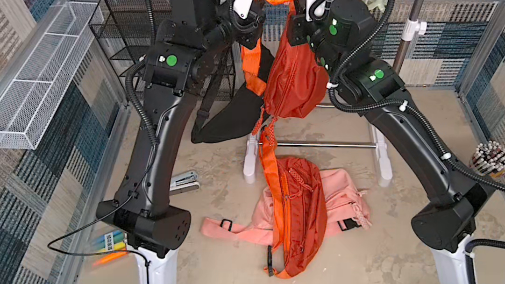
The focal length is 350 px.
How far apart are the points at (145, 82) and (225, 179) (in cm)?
55.0
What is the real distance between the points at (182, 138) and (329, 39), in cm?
27.0
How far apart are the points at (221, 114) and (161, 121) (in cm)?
46.9
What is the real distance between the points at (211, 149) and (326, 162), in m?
0.35
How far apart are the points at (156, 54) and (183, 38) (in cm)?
4.9
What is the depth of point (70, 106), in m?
0.96
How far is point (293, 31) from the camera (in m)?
0.63
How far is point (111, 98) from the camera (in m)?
1.20
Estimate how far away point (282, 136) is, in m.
1.10
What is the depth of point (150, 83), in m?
0.49
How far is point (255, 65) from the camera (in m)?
0.76
